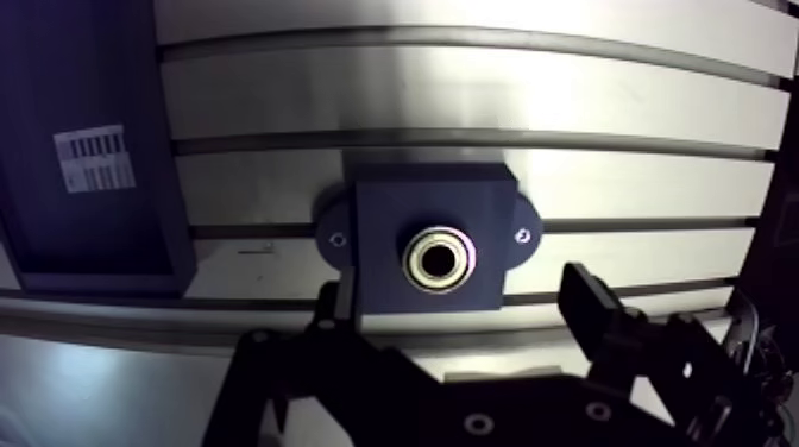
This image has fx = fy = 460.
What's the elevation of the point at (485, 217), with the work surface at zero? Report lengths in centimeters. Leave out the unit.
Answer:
2.5
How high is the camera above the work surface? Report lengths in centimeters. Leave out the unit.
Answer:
21.1
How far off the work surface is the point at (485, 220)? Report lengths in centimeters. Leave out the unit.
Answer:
2.5
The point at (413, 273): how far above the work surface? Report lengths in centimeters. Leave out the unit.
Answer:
3.4
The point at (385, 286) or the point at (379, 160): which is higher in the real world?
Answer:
point at (385, 286)
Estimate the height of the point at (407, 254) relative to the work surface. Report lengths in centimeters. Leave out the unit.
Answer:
3.2
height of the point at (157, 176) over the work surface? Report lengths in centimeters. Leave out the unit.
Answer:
1.8
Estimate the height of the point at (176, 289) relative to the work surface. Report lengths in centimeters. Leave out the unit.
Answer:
3.0
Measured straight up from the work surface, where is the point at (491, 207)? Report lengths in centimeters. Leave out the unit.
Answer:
2.5
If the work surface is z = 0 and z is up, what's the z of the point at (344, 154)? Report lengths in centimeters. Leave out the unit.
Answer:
0.0
